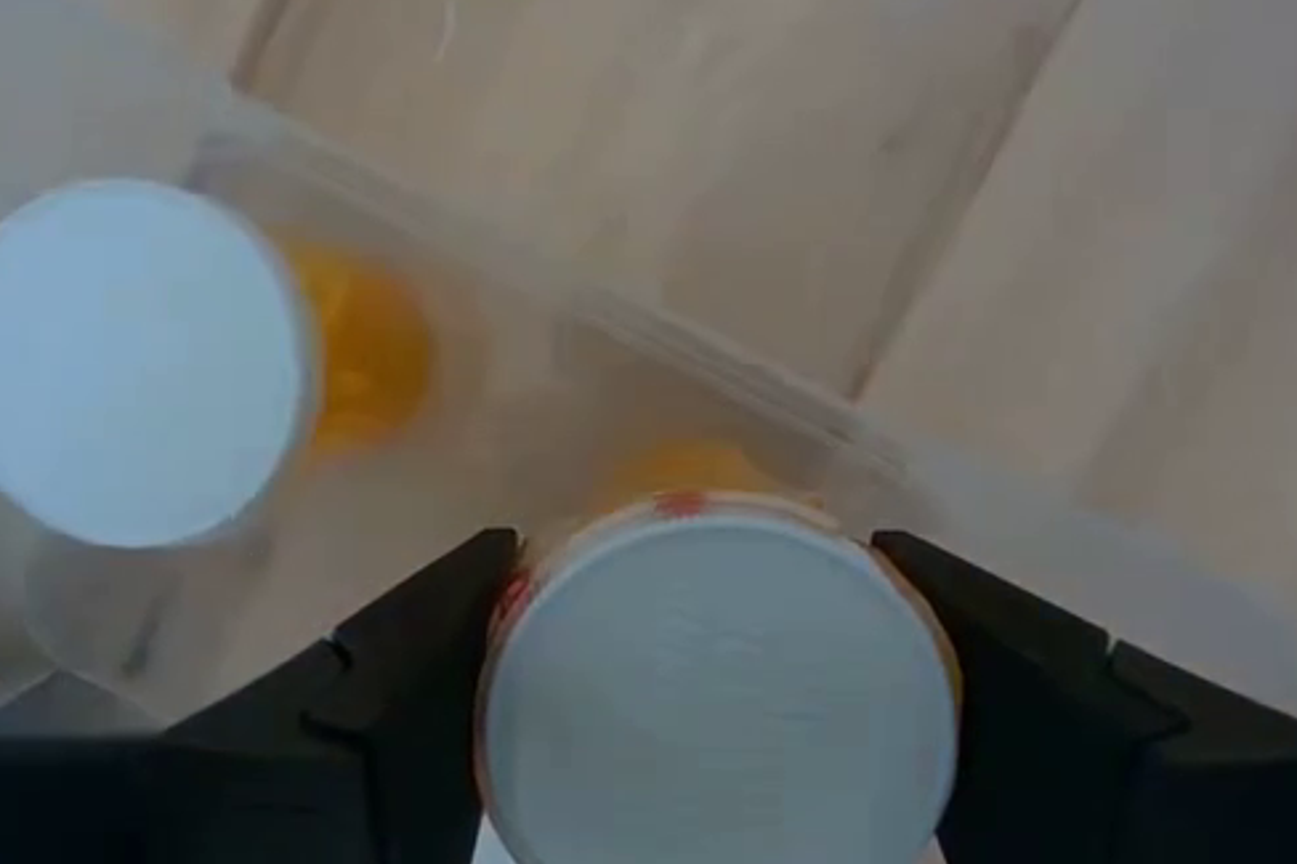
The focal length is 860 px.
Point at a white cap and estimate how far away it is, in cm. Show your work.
Location: (713, 697)
Edge pixels: (485, 699), (952, 699)
Size in the image = 952 − 485 = 467 px
Actual size ≈ 4.3 cm
Depth = focal length × actual size / size in the image = 860 × 4.3 / 467 = 7.9 cm
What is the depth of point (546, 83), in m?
0.164
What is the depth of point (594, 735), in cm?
8.1
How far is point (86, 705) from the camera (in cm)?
18.5
